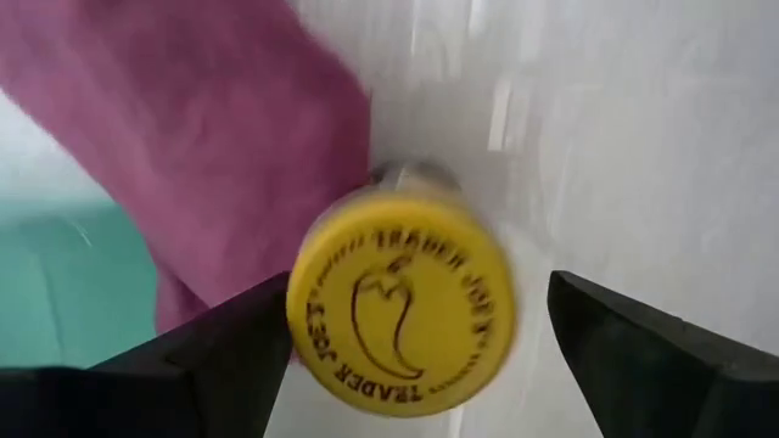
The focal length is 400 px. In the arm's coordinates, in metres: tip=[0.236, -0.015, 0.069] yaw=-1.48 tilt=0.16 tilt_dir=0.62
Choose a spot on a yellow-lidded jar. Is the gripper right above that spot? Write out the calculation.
Yellow-lidded jar: at (402, 308)
Going straight down, the gripper lands at: (428, 291)
Error right in the picture ≈ -0.006 m
Error up in the picture ≈ 0.010 m, after correcting for the viewing angle (in raw pixels, the point is below the landing spot)
Picture right, in the arm's axes = (cos(yaw), sin(yaw)) = (cos(-1.48), sin(-1.48)) = (0.091, -0.996)
Picture up, in the arm's axes = (-sin(yaw), cos(yaw)) = (0.996, 0.091)
Move = error right * picture right + error up * picture up = -0.006 * (0.091, -0.996) + 0.010 * (0.996, 0.091) = (0.009, 0.007) m
Goal = tip + move = (0.236, -0.015) + (0.009, 0.007) = (0.245, -0.008) m
Distance to move = sqrt(0.009^2 + 0.007^2) = 0.011 m
Lined up (within 0.02 m)? 0.011 < 0.02, so yes
